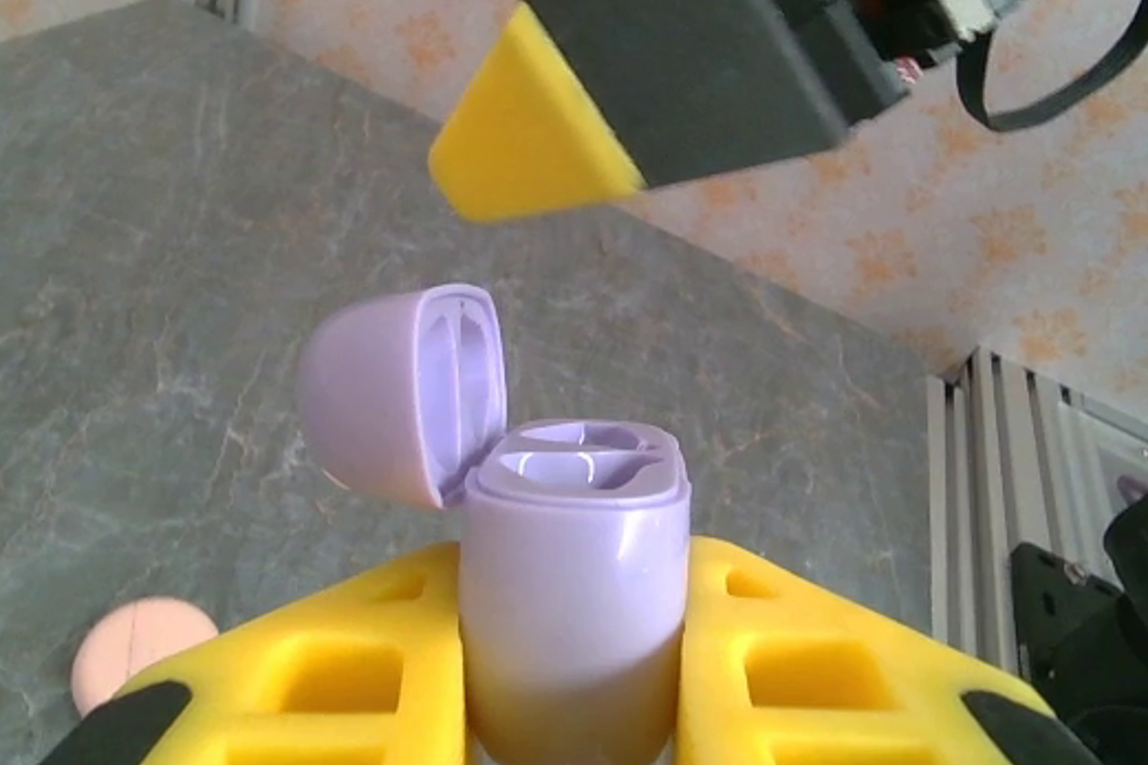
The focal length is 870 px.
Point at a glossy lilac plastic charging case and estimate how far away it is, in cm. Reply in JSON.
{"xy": [574, 572], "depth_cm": 6.7}
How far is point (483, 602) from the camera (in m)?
0.07
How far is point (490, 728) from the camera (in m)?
0.07
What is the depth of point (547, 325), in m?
0.56
